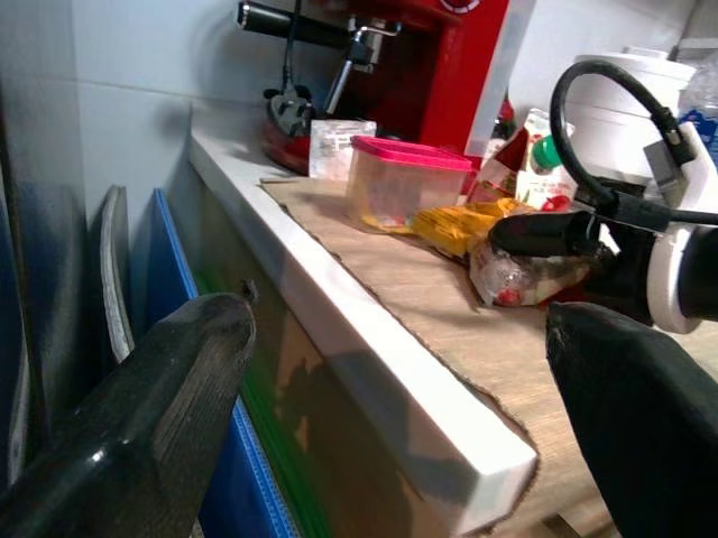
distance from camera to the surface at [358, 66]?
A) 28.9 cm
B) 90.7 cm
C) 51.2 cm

C) 51.2 cm

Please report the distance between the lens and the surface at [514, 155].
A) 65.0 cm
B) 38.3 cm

B) 38.3 cm

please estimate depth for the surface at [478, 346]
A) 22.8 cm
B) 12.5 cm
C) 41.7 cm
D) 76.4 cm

A) 22.8 cm

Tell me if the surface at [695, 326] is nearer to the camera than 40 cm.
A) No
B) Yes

B) Yes

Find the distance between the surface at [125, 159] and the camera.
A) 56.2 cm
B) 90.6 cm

A) 56.2 cm

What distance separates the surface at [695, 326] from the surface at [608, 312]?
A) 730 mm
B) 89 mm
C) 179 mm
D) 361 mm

C) 179 mm

